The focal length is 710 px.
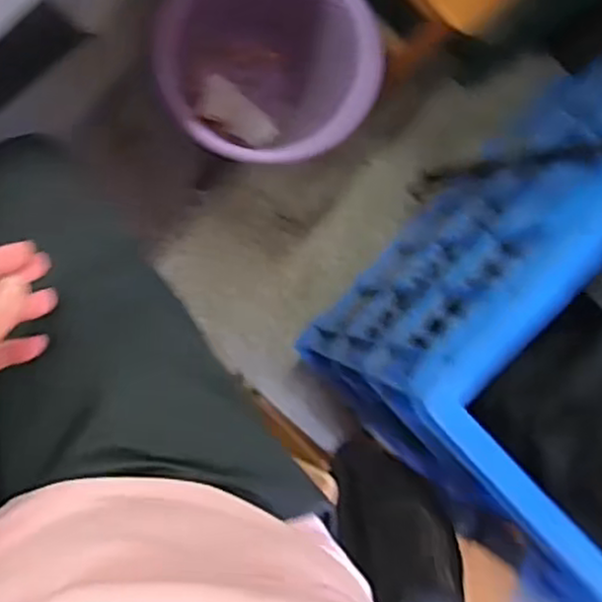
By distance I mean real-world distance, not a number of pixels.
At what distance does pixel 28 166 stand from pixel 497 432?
45.4cm

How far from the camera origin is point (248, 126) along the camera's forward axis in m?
1.128

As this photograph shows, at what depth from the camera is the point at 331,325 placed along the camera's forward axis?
1001 mm

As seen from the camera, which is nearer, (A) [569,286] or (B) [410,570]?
(A) [569,286]

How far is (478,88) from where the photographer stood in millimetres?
1254

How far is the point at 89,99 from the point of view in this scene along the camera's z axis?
0.927 meters

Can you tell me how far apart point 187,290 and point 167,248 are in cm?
7.7

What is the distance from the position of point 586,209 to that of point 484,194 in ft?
0.997

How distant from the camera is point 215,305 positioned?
1148 mm

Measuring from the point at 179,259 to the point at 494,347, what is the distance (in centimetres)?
62.5

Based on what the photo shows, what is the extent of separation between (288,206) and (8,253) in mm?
756

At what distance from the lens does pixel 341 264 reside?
4.139 ft

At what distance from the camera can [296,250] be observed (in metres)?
1.174

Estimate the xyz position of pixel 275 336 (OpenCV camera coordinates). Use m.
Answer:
(-0.045, 0.052, 1.144)

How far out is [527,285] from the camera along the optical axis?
2.183 feet

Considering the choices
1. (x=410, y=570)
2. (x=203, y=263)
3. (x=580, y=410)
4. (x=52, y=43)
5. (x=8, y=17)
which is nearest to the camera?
(x=8, y=17)

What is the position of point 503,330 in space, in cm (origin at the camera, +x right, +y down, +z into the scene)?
(16.4, 2.0, 64.1)

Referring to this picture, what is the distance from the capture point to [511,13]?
1011 millimetres

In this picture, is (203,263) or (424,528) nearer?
(424,528)

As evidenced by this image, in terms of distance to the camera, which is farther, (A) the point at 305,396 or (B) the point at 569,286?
(A) the point at 305,396

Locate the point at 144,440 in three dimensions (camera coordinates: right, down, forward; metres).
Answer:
(-0.109, 0.095, 0.492)

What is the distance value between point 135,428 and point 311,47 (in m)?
0.674

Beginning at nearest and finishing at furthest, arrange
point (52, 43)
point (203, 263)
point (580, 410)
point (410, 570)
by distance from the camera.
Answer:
point (580, 410) < point (410, 570) < point (52, 43) < point (203, 263)
